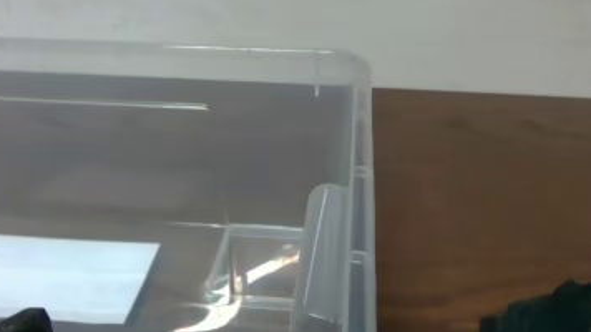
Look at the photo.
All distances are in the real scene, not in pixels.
| the spot at 432,163–the spot at 409,140 distance | 43 mm |
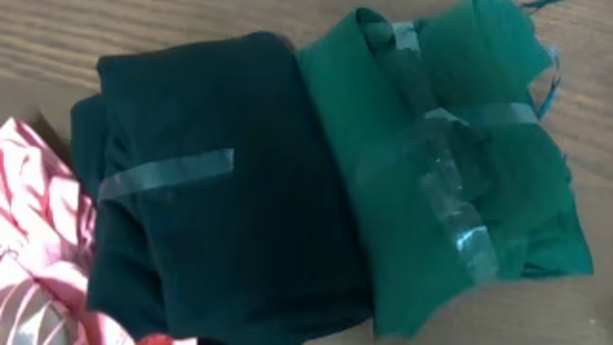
| the spot at 172,237–the spot at 412,218 distance | 118 mm |
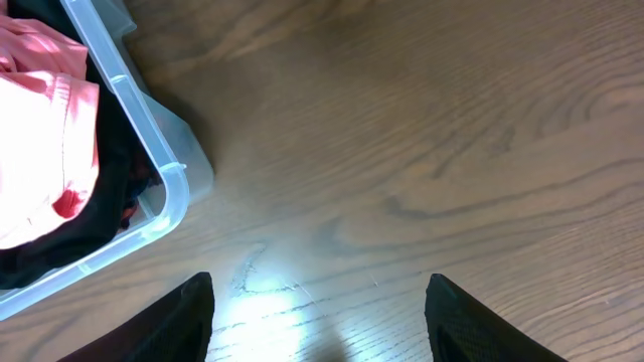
| the spot at 134,214–the spot at 633,107 distance | 497 mm |
